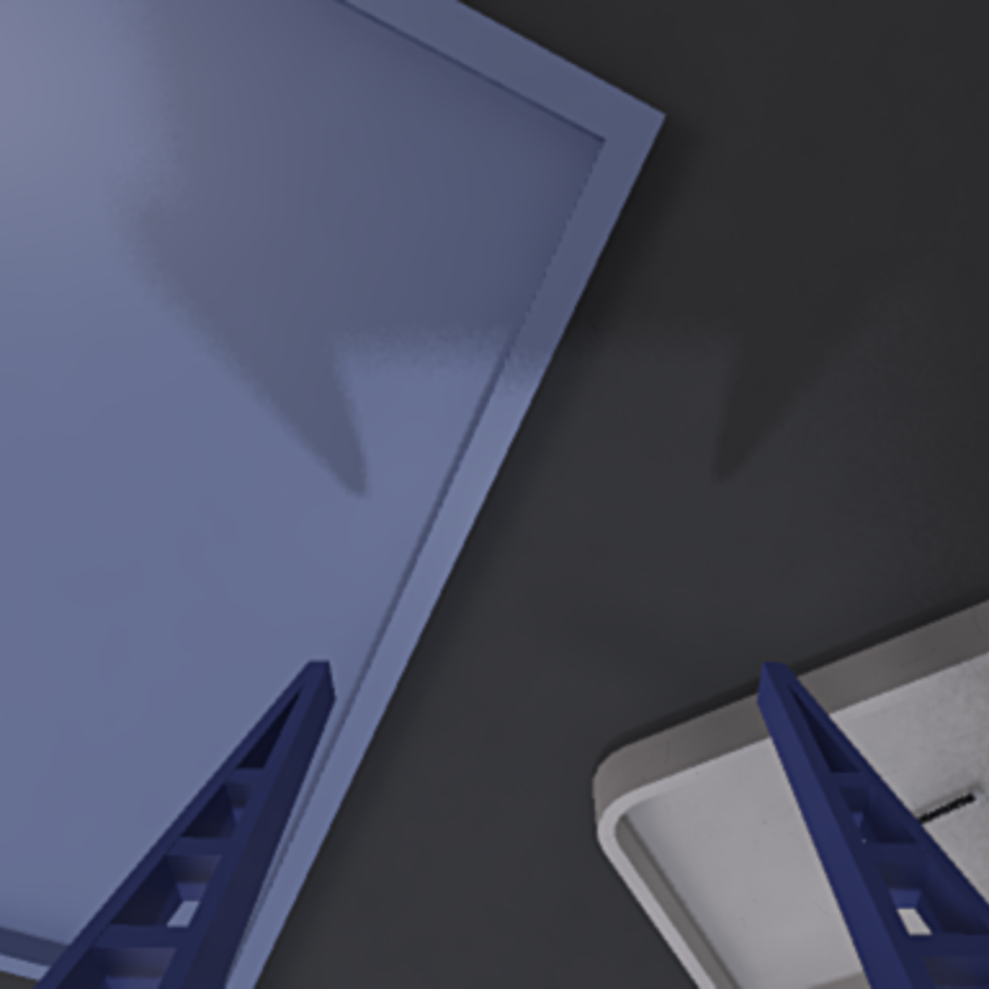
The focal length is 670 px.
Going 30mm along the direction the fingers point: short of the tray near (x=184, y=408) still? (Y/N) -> Y
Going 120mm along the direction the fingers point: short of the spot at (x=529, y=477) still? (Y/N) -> N
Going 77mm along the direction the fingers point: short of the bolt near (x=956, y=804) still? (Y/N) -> N
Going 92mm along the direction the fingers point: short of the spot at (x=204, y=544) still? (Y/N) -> N
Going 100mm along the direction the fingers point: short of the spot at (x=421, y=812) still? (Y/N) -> N
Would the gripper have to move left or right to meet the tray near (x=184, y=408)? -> Should be left.
